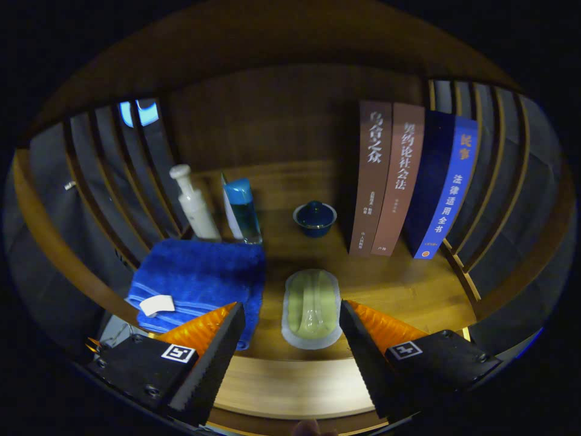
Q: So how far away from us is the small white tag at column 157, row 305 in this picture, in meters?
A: 0.179 m
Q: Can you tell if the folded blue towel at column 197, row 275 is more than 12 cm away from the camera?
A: yes
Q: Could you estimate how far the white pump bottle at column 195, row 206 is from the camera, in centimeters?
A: 30.2 cm
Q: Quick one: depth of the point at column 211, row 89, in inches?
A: 10.5 in
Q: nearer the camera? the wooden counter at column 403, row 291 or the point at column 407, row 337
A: the point at column 407, row 337
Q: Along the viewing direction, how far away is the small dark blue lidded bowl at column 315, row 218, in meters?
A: 0.341 m
